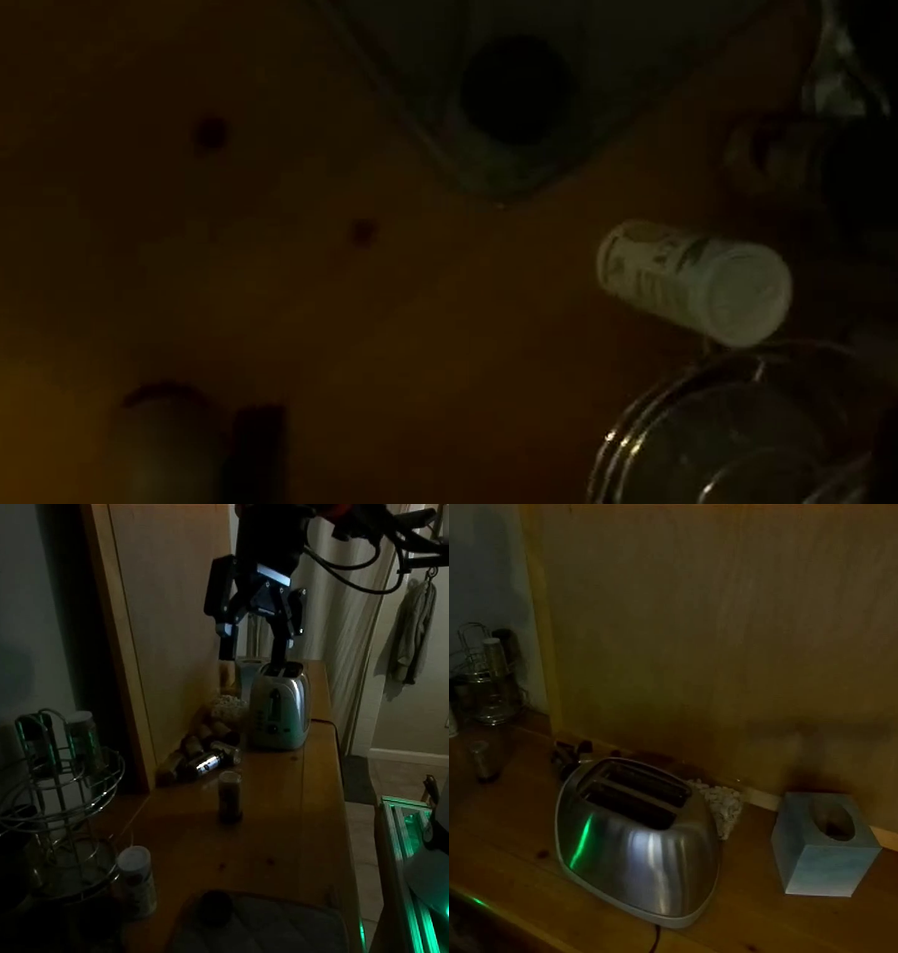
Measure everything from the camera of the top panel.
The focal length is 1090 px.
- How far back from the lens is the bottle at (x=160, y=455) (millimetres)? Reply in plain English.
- Looking through the camera, the bottle at (x=160, y=455) is about 391 millimetres away.
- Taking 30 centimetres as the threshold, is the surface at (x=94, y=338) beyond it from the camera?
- Yes
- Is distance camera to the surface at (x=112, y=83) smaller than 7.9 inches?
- No
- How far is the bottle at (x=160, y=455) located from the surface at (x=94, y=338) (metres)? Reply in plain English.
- The real-world distance between the bottle at (x=160, y=455) and the surface at (x=94, y=338) is approximately 0.071 metres.
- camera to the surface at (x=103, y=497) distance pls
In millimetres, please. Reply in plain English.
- The camera sees the surface at (x=103, y=497) at a depth of 447 millimetres.
